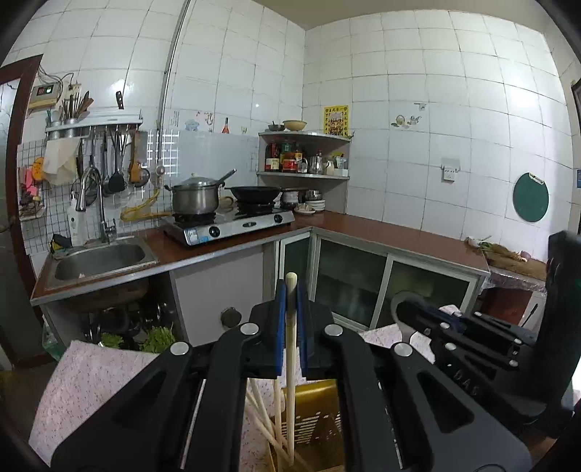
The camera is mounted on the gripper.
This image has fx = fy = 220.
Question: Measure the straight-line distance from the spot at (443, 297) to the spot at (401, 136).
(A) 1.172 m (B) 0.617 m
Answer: A

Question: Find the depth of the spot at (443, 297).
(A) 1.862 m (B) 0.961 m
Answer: B

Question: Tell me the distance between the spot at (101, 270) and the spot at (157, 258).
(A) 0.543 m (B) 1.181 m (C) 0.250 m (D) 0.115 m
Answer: C

